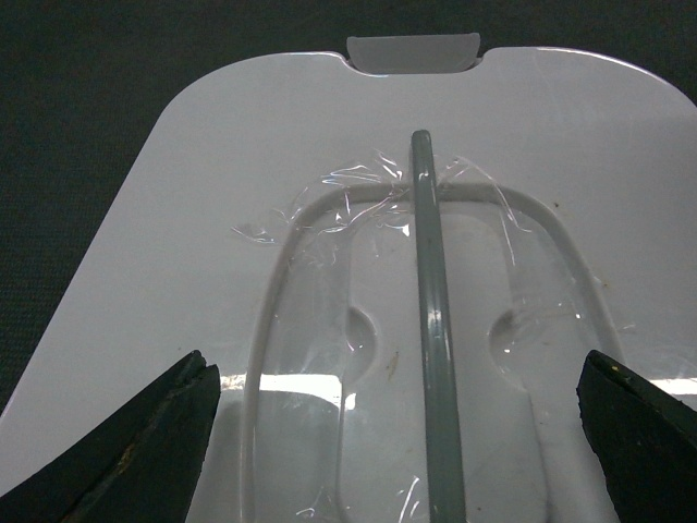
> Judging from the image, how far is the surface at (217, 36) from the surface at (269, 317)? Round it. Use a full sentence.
The distance separating the surface at (217, 36) and the surface at (269, 317) is roughly 22 cm.
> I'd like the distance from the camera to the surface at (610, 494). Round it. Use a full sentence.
The surface at (610, 494) has a depth from the camera of 9 cm.
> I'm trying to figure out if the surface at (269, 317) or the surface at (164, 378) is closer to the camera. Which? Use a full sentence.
Of the surface at (269, 317) and the surface at (164, 378), the shallower in depth is the surface at (164, 378).
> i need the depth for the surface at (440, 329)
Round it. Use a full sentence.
In camera coordinates, the surface at (440, 329) has a depth of 12 cm.
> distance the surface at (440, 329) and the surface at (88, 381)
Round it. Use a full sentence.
Measured in 3D, the distance from the surface at (440, 329) to the surface at (88, 381) is 10 cm.
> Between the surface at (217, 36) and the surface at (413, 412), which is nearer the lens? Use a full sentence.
Measured from the camera, the closer of the surface at (413, 412) and the surface at (217, 36) is the surface at (413, 412).
